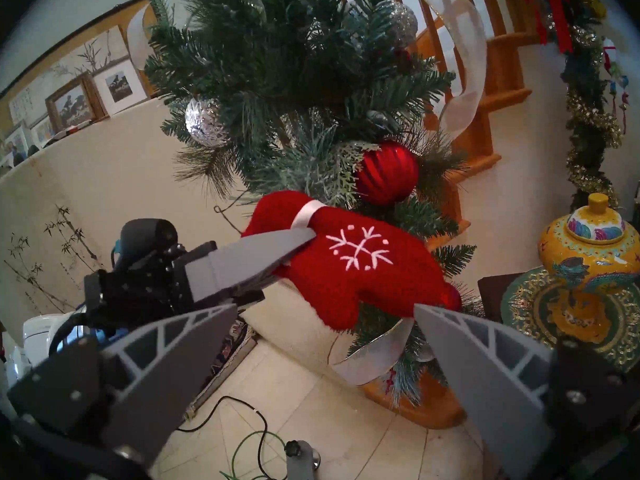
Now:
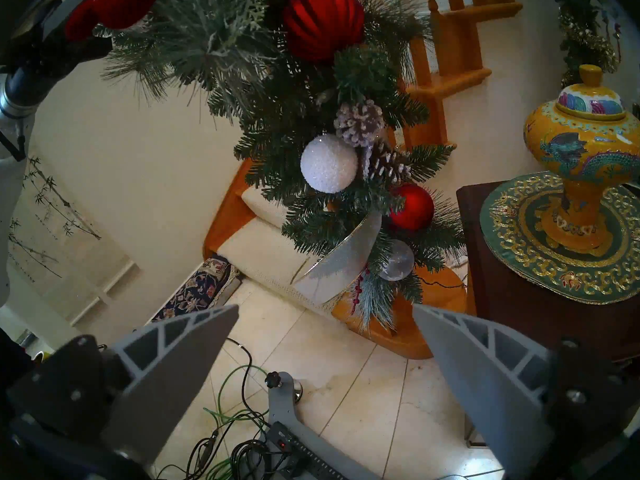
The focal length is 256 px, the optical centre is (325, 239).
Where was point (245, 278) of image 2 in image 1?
[260, 338]
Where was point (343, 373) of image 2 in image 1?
[362, 443]
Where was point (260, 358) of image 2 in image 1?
[276, 425]
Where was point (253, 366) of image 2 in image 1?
[269, 432]
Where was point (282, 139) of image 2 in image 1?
hidden
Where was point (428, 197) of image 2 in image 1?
[457, 294]
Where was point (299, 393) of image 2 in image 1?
[317, 462]
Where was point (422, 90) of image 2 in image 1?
hidden
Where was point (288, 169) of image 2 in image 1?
hidden
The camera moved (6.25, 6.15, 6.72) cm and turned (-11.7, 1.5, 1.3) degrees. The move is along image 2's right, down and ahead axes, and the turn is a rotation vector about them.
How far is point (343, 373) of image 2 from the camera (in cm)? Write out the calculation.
In image 1: (362, 443)
Lens distortion: too large to triangulate
Estimated depth ≈ 95.0 cm
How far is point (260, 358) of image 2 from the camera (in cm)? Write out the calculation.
In image 1: (276, 425)
Lens distortion: too large to triangulate
Estimated depth ≈ 113.6 cm
